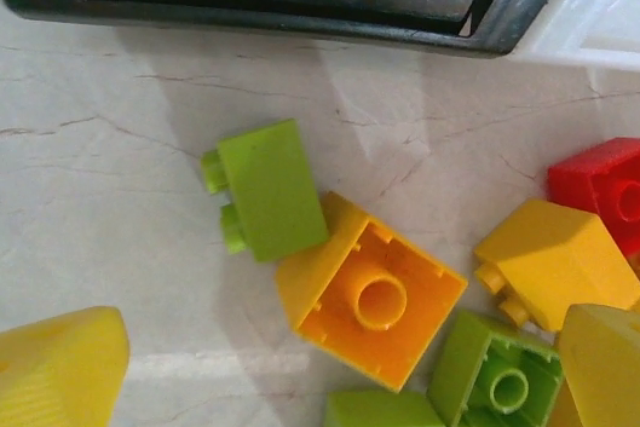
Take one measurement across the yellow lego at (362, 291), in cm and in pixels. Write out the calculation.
Real size ≈ 3.1 cm
Opposite edges: (325, 349), (398, 236)
Apparent size = sqrt((398 - 325)^2 + (349 - 236)^2) = 135 px
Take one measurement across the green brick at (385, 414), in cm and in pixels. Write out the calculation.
Real size ≈ 3.3 cm
Opposite edges: (326, 414), (436, 414)
Apparent size = 436 - 326 = 110 px
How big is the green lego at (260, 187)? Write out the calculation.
Real size ≈ 3.1 cm
Opposite edges: (244, 133), (282, 256)
Apparent size = sqrt((282 - 244)^2 + (256 - 133)^2) = 129 px
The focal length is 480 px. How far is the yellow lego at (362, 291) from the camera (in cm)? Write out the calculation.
Distance = focal length * real size / apparent size = 480 * 3.1 / 135 = 11.0 cm
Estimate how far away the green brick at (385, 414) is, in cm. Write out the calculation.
Distance = focal length * real size / apparent size = 480 * 3.3 / 110 = 14.4 cm
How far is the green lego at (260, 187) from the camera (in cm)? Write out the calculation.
Distance = focal length * real size / apparent size = 480 * 3.1 / 129 = 11.5 cm
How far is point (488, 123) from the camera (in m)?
0.160
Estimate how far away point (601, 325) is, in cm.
8.0
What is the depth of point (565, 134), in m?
0.168
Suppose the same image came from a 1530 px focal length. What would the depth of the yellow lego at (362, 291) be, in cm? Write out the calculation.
Distance = focal length * real size / apparent size = 1530 * 3.1 / 135 = 35.1 cm
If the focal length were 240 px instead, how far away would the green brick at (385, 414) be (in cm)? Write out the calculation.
Distance = focal length * real size / apparent size = 240 * 3.3 / 110 = 7.2 cm
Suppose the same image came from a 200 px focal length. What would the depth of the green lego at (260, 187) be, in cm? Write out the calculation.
Distance = focal length * real size / apparent size = 200 * 3.1 / 129 = 4.8 cm
